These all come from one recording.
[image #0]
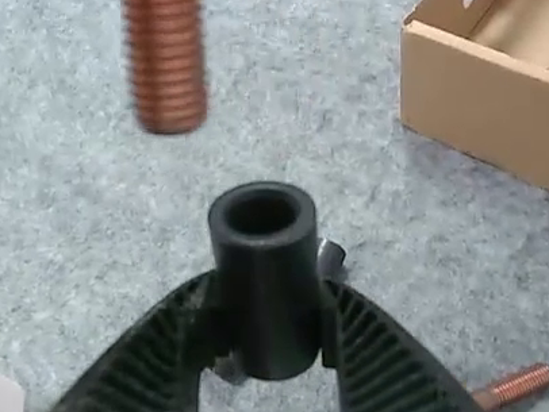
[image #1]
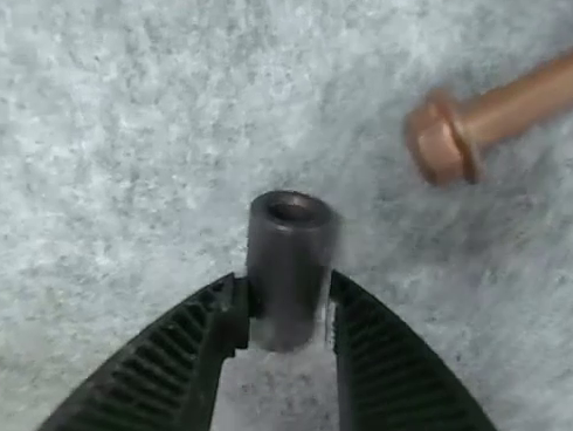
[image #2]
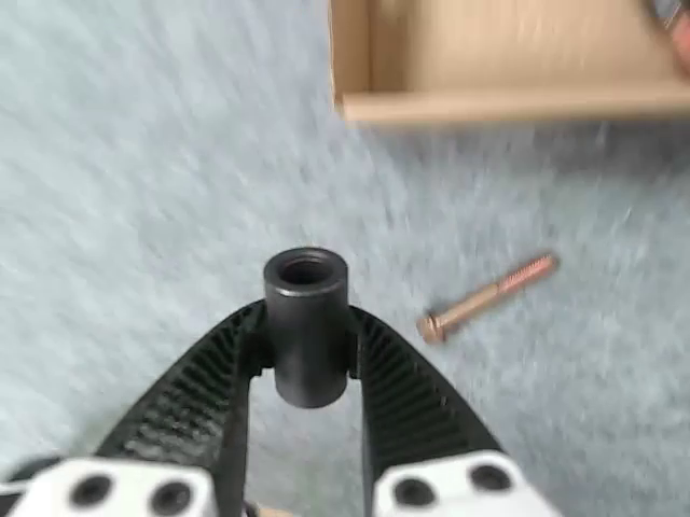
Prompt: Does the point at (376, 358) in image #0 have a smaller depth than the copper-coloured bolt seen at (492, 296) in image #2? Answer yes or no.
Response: Yes.

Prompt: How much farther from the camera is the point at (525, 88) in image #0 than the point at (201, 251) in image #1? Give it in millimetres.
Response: 110 millimetres.

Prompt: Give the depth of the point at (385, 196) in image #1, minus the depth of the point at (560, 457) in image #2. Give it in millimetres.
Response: -128 millimetres.

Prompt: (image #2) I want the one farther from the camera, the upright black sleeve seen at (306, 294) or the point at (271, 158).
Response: The point at (271, 158).

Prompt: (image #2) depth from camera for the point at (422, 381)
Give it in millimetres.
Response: Roughly 103 millimetres.

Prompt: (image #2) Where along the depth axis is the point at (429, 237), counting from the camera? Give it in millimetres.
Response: Roughly 244 millimetres.

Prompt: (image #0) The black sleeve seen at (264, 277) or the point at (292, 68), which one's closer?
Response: The black sleeve seen at (264, 277).

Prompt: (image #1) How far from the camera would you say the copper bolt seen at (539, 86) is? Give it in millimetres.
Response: Roughly 100 millimetres.

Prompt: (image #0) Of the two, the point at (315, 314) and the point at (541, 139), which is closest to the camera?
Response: The point at (315, 314).

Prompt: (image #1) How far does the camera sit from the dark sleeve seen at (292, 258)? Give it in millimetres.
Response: Roughly 111 millimetres.

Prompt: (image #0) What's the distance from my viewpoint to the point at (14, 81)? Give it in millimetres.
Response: Roughly 393 millimetres.

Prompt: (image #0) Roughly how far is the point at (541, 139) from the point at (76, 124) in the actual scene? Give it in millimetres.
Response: Roughly 250 millimetres.

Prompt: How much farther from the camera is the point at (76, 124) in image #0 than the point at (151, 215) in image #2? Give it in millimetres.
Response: 74 millimetres.

